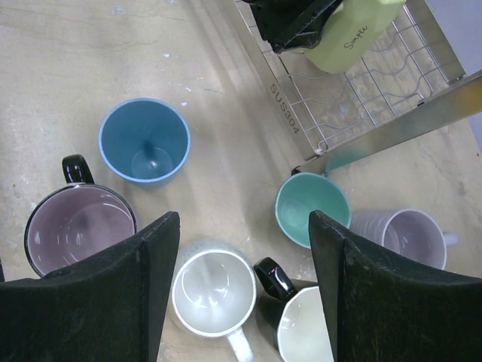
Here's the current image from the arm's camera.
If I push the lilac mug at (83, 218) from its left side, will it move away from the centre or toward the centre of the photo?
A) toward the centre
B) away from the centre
A

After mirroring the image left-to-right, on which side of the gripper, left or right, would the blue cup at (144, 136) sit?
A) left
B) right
B

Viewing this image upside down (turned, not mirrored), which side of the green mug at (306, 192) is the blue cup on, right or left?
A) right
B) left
A

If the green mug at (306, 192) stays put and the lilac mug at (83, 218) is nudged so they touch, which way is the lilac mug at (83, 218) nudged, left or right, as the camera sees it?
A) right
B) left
A

